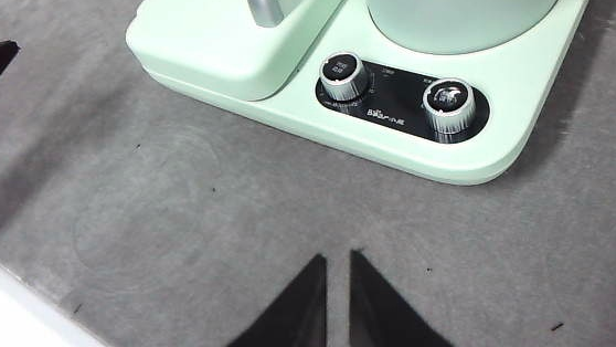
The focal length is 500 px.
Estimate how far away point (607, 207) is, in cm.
33.5
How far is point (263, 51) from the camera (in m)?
0.39
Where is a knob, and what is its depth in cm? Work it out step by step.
Position in the image: (342, 74)
Opposite edges: (332, 55), (356, 97)
Span in the image = √((356 - 332)² + (97 - 55)²) = 48 px
Physical span ≈ 3.8 cm
Depth = focal length · physical span / span in the image = 500 · 3.8 / 48 = 39.6 cm
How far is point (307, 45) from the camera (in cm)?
40.9
